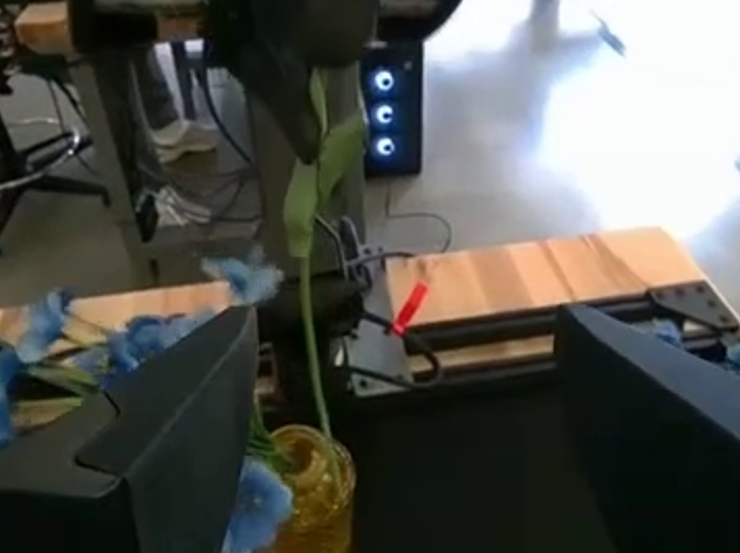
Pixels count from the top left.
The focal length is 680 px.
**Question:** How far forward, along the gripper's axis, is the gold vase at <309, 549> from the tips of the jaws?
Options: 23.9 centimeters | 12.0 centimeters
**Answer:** 23.9 centimeters

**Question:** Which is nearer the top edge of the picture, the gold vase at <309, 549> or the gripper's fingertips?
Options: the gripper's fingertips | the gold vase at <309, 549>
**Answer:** the gripper's fingertips

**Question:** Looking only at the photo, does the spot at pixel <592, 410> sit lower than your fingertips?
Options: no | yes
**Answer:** yes

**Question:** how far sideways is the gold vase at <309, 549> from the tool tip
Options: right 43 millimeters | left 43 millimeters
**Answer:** left 43 millimeters

